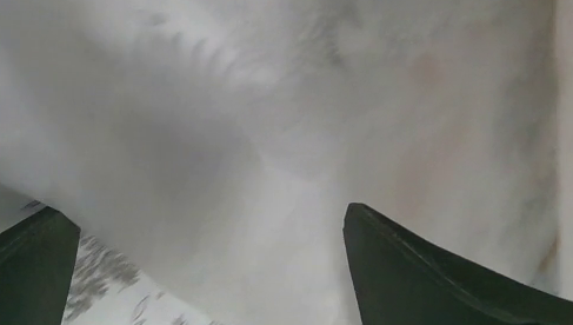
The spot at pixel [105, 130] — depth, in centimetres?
14.2
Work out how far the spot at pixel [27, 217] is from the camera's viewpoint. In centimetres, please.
12.2
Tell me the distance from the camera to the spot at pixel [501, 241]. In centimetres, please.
35.0
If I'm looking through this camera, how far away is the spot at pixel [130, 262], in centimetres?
16.0
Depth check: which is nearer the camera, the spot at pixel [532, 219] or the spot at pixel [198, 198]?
spot at pixel [198, 198]
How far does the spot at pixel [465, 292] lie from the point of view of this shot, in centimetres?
8.9
